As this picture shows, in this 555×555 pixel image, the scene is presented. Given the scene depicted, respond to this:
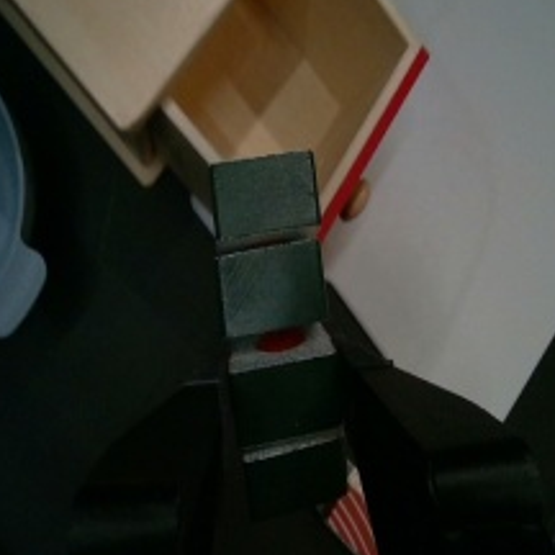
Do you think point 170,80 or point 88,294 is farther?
point 88,294

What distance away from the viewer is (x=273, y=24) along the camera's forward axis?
276mm

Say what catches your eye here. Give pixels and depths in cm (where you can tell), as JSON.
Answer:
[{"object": "sushi roll", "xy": [268, 245]}, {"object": "drawer", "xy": [276, 83], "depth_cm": 27.7}]

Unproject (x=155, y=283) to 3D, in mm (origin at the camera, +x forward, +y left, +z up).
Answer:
(270, 82, -3)

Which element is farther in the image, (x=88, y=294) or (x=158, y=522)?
(x=88, y=294)

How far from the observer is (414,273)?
0.317m

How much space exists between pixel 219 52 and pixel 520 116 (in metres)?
0.249

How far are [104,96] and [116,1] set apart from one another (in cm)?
3.0

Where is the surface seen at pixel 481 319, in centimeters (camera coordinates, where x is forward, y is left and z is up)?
(33.1, -16.9, -2.6)

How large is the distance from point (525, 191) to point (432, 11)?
0.443ft

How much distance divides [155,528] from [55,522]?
247 mm

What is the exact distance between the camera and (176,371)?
273 millimetres

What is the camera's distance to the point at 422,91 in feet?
1.044

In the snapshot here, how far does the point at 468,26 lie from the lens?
32.6 centimetres

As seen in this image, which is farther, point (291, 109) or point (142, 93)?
point (291, 109)

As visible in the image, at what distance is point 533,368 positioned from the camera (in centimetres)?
34.0

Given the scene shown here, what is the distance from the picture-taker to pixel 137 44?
169mm

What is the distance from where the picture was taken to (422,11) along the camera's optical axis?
31.8 centimetres
